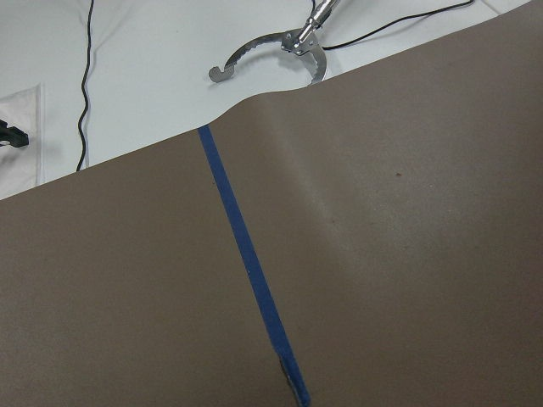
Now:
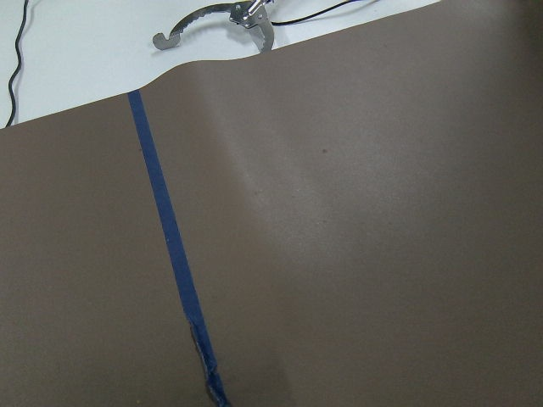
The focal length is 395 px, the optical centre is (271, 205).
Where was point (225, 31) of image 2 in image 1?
[276, 60]
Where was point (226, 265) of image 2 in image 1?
[309, 296]
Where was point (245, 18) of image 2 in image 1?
[296, 45]
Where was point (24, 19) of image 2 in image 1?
[88, 63]
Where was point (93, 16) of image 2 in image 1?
[151, 55]
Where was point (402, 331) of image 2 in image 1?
[503, 361]
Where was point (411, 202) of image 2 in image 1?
[497, 223]
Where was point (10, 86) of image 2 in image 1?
[79, 126]
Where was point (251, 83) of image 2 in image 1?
[316, 111]
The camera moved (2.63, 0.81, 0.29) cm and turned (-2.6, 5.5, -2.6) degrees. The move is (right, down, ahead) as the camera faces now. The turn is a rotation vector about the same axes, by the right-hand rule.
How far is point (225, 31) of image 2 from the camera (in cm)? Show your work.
In image 1: (276, 60)
Lens distortion: small
With the camera's turn undone = (276, 60) rotated by (2.6, -5.5, 2.6) degrees = (245, 38)
Shift in x = 245 - 225 = 20 px
Pixels from centre = 245 - 271 = -26 px
Depth = (focal length * move right - pixels from centre * move ahead) / shift = (395 * 2.63 - (-26) * 0.29) / 20 = (1038.85 - (-7.54)) / 20 = 1046.39 / 20 = 52.3 cm
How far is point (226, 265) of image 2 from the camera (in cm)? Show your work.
In image 1: (309, 296)
Lens distortion: small
With the camera's turn undone = (309, 296) rotated by (2.6, -5.5, 2.6) degrees = (267, 278)
Shift in x = 267 - 226 = 41 px
Pixels from centre = 267 - 271 = -4 px
Depth = (focal length * move right - pixels from centre * move ahead) / shift = (395 * 2.63 - (-4) * 0.29) / 41 = (1038.85 - (-1.16)) / 41 = 1040.01 / 41 = 25.4 cm
